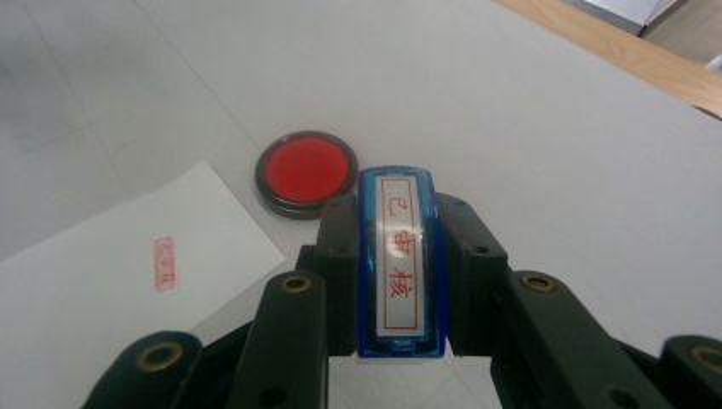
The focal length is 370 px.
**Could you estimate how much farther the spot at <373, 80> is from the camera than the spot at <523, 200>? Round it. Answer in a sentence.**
The spot at <373, 80> is 0.07 m farther back.

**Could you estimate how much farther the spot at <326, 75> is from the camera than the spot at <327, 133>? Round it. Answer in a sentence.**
The spot at <326, 75> is 0.06 m farther back.

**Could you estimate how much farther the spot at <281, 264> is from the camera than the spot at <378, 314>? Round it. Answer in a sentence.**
The spot at <281, 264> is 0.14 m farther back.

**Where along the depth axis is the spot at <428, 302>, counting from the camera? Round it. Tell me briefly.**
Looks like 0.09 m.

